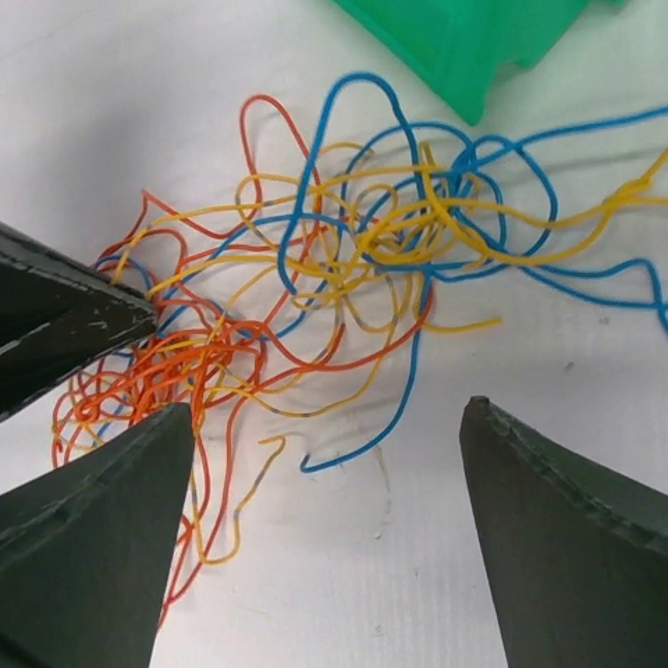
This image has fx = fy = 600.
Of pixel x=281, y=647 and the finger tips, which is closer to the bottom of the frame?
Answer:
pixel x=281, y=647
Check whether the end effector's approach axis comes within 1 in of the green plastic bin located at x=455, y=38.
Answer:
no
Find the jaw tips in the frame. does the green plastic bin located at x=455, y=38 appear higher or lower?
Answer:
higher
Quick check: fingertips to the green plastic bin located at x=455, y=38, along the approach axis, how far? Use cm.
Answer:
7.9 cm
